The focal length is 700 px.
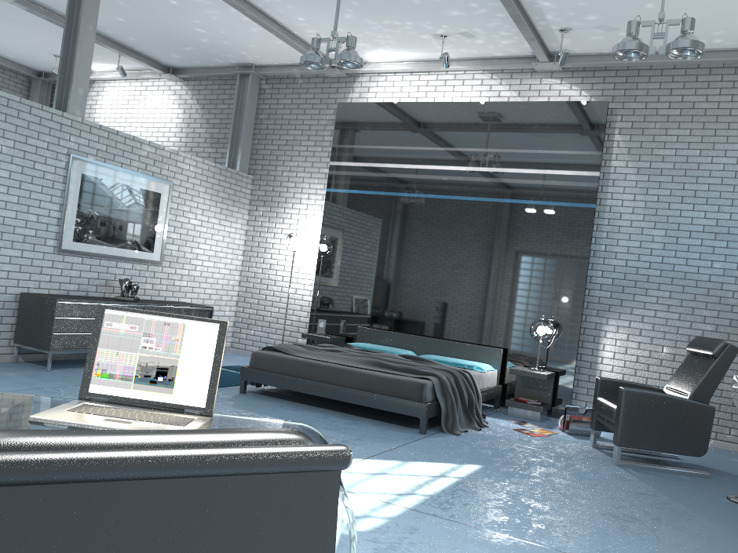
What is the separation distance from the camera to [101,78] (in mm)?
10960

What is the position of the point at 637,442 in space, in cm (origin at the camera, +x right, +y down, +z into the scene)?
(213, 131, 550)

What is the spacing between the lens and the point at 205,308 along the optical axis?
328 inches

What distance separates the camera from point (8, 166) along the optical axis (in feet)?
21.3

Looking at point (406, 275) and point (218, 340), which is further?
point (406, 275)

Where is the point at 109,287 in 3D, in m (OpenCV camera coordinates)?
(-2.87, 0.12, 7.72)

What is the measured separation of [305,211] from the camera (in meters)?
9.37

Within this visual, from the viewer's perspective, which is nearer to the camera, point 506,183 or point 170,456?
point 170,456

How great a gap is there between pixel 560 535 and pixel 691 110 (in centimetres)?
539

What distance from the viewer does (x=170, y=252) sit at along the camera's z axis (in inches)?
335

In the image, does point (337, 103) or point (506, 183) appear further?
point (337, 103)

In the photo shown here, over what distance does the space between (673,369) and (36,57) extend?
9.96 m

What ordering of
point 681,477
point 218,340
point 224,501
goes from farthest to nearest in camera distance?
point 681,477
point 218,340
point 224,501

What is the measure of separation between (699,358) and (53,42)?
30.0ft

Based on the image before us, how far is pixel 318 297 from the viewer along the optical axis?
9011 mm

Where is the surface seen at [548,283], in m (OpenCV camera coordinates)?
(1.99, 0.08, 7.70)

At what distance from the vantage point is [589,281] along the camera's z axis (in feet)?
25.1

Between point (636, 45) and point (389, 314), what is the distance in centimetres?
440

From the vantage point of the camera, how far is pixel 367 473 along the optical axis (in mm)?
4341

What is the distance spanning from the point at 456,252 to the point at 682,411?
3364 millimetres

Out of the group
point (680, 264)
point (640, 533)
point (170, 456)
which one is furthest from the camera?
point (680, 264)

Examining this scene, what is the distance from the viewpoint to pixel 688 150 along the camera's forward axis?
7.30m

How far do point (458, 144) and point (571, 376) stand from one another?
2982 millimetres
